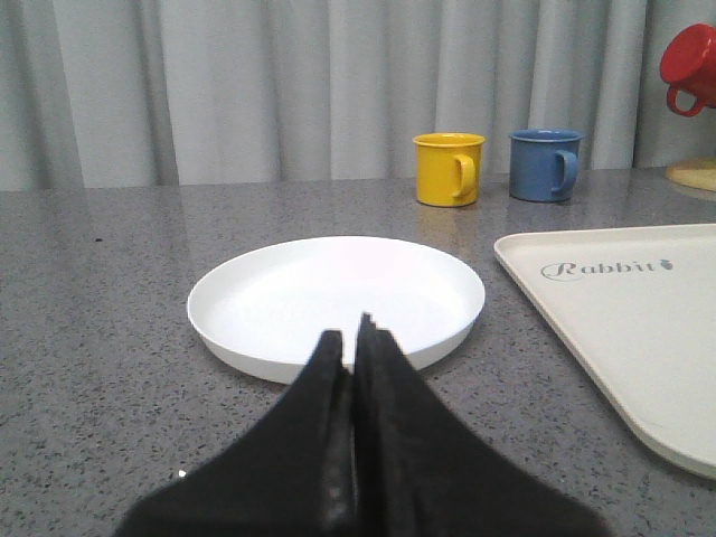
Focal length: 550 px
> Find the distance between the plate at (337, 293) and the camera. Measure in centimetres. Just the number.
39.3
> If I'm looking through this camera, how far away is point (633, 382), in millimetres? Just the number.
275
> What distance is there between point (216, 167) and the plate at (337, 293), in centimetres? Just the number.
38.9
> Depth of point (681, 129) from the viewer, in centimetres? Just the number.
73.2
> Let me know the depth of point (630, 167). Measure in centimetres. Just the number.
75.0
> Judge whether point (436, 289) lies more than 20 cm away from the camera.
yes
